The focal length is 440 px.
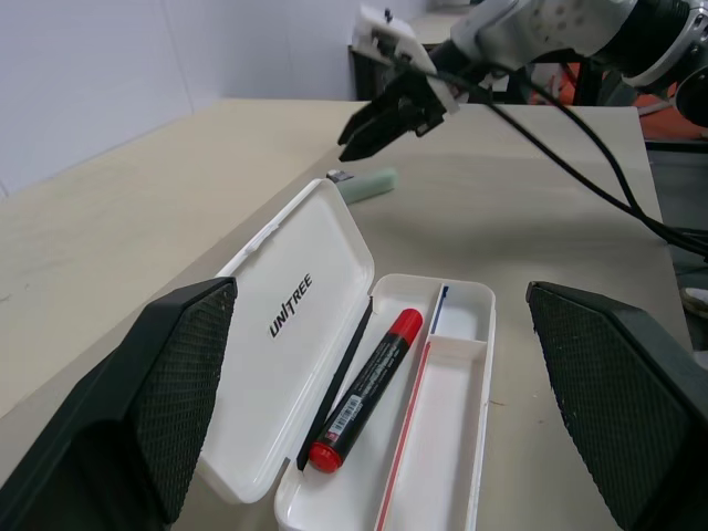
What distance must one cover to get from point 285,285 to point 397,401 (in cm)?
9.0

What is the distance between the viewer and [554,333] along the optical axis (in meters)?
0.091

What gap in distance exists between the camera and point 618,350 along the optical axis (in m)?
0.069

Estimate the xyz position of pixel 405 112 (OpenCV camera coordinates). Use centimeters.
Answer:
(4.4, -13.0, 36.2)

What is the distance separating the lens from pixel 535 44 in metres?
0.322

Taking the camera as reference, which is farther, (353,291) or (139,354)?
(353,291)

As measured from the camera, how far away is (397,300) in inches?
12.41

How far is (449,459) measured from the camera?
0.689ft

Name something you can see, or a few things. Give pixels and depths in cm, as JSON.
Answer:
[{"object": "green highlighter", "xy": [365, 185], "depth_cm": 46.2}, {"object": "tiny grey-white block", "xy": [340, 174], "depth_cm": 49.0}]

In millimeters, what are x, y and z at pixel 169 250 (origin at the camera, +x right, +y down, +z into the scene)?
(-174, -17, 415)

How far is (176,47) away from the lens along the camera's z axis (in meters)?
0.747

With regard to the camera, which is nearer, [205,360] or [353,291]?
[205,360]

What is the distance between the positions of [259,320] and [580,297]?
0.538 ft

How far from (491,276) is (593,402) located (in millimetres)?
266

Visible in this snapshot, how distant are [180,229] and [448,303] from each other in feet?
0.950

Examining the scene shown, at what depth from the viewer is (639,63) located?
12.29 inches

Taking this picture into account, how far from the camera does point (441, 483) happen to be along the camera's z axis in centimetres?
20.0

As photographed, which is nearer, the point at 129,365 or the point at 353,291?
the point at 129,365
